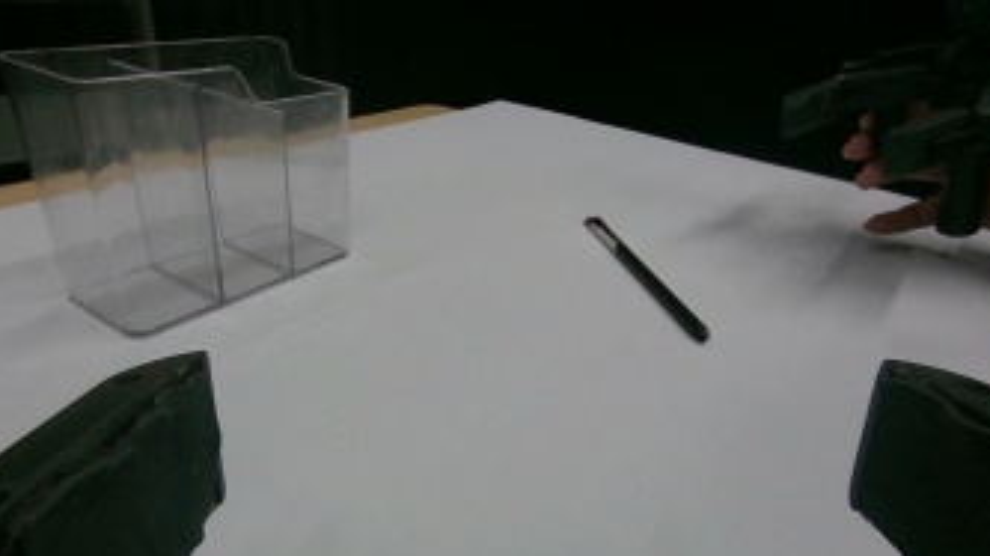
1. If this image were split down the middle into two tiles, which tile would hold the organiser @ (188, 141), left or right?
left
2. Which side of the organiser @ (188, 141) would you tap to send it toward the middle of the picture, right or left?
left
